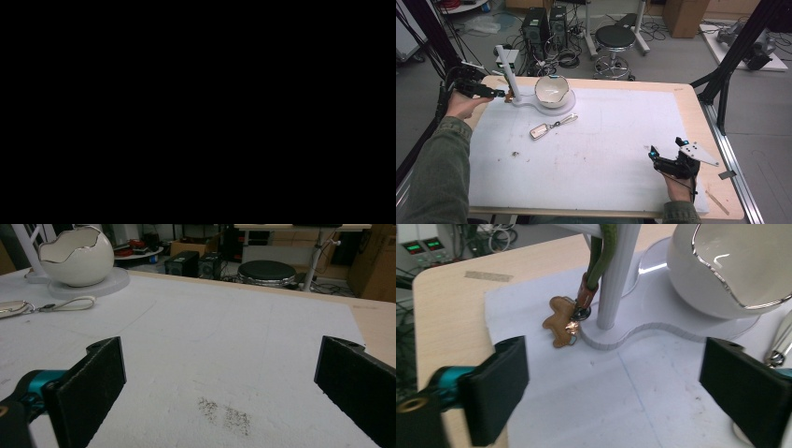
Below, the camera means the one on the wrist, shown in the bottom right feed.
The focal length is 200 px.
**At what distance from the camera does the spot at (568, 437) appear? No need to be exact. Say it as you would aloud.**
Twenty centimetres.

**Quick check: how far is the spot at (672, 240) from the spot at (744, 402)? No need to be exact. Say it as you would aloud.**
Nineteen centimetres.

**Would you say the spot at (487, 374) lies more than 20 centimetres from where the camera is?**
No.

**Please give distance of the spot at (688, 271) from the spot at (616, 381). No need to be exact. Say it as you would aloud.**
Thirteen centimetres.

**Give me the range from the camera to the spot at (688, 271). No need to be exact. Say it as you would aloud.**
Nineteen centimetres.

